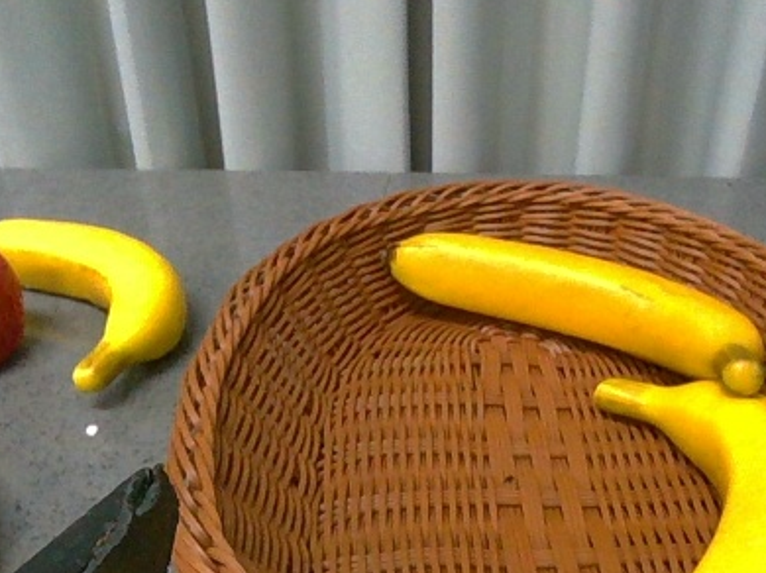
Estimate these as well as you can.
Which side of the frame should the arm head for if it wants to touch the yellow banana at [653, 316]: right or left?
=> Right
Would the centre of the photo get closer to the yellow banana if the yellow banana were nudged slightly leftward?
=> Yes
